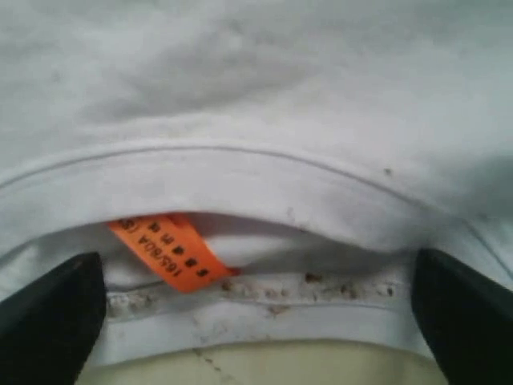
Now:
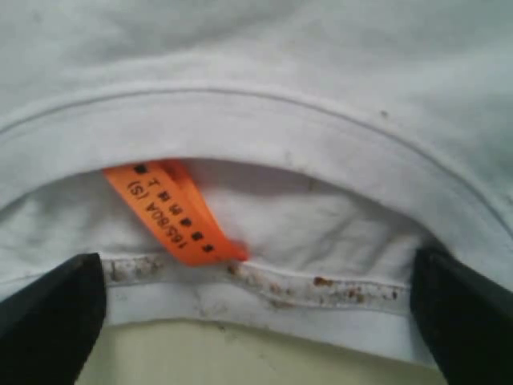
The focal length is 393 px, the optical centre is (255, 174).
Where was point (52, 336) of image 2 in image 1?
on the gripper
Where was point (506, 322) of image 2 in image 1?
on the gripper
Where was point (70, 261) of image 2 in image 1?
on the gripper
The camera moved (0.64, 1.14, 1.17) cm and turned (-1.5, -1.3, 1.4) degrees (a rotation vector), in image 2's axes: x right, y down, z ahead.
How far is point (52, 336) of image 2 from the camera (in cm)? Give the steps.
Match in image 1: it moves with the camera, so can't triangulate
Estimated depth ≈ 9.2 cm
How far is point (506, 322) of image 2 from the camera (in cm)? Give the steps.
Match in image 1: it moves with the camera, so can't triangulate
Estimated depth ≈ 7.9 cm
